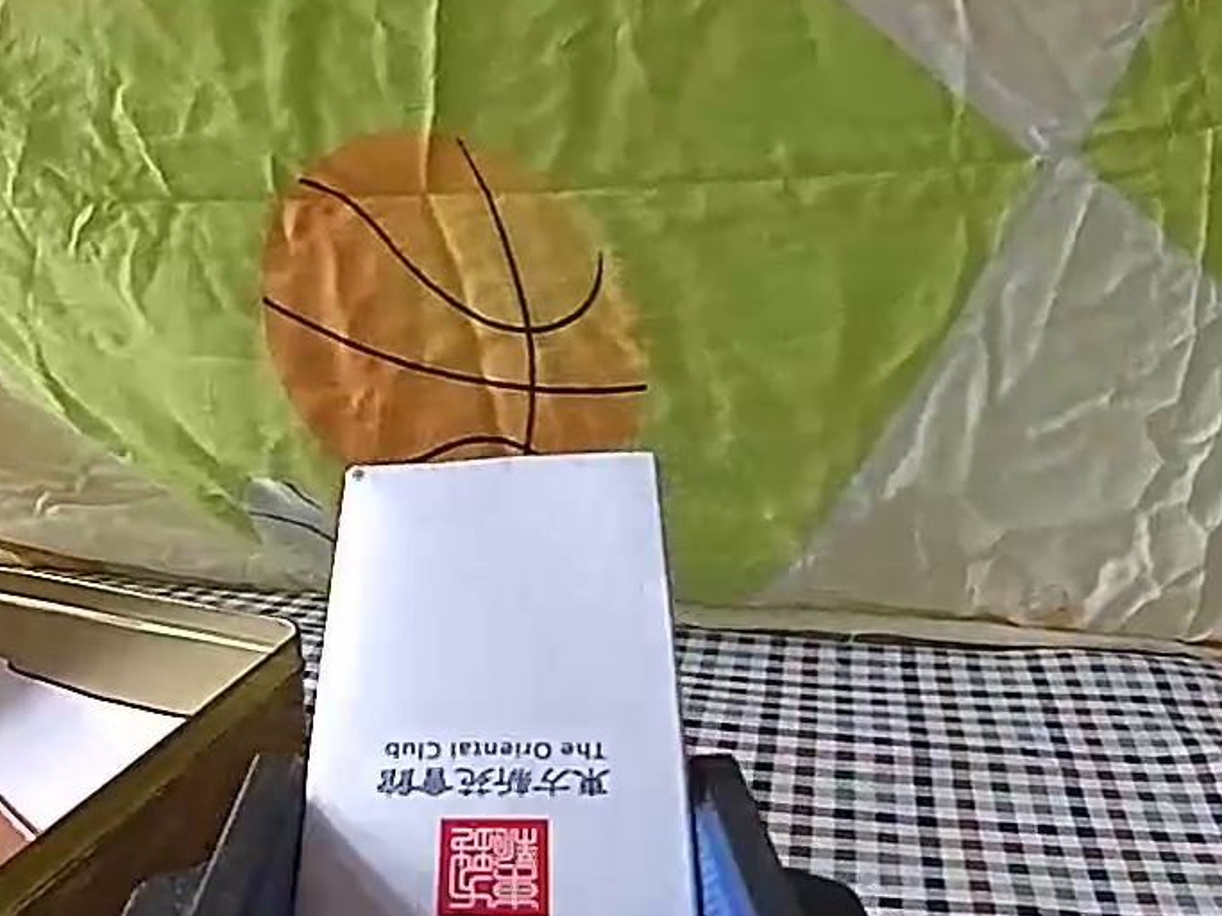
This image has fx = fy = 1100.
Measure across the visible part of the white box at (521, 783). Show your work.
Real size ≈ 3.9 cm
Endpoints: (309, 790), (684, 778)
Size in pixels = √((684 - 309)² + (790 - 778)²) = 375 px
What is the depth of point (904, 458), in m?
0.411
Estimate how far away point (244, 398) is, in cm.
44.7
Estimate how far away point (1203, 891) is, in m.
0.266
